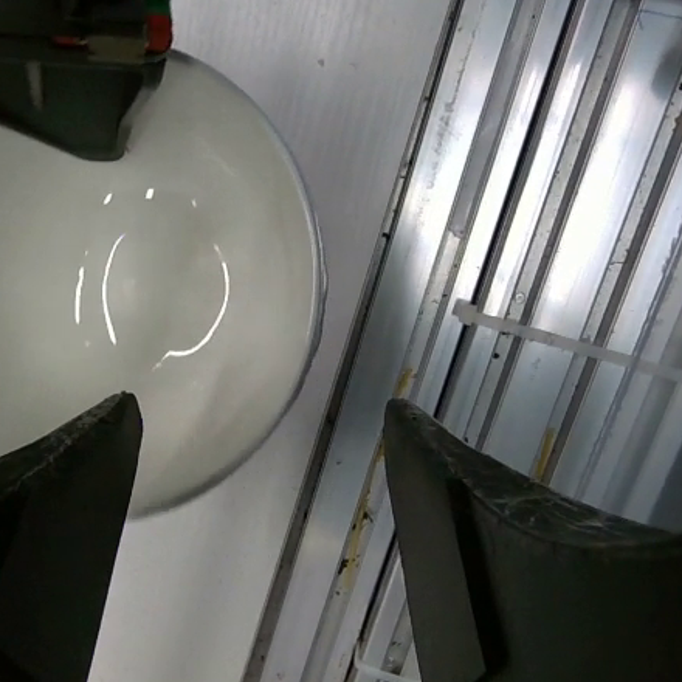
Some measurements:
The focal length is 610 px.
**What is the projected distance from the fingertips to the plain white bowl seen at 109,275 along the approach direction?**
Roughly 6.1 cm.

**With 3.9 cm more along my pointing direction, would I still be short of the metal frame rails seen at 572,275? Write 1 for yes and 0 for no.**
1

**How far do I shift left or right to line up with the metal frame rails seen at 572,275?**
That's 11.6 cm to the right.

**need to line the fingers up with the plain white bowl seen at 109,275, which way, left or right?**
I'm going with left.

